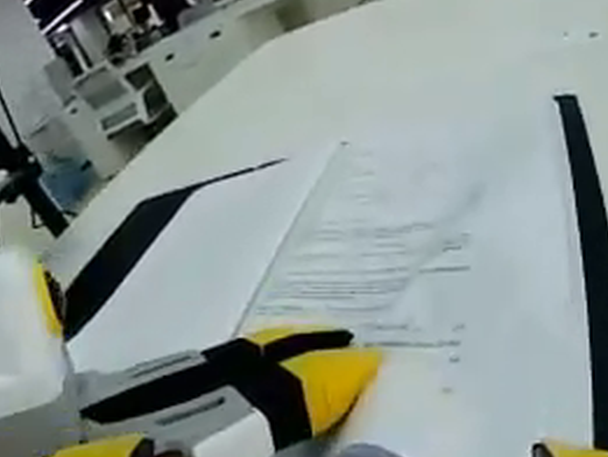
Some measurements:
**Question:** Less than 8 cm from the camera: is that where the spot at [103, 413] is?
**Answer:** No

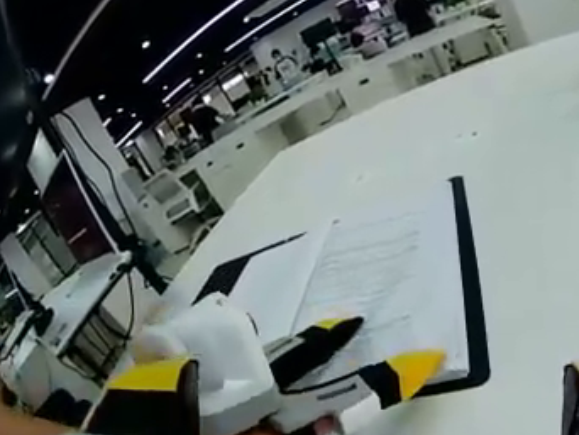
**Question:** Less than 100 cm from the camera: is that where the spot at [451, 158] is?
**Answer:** Yes

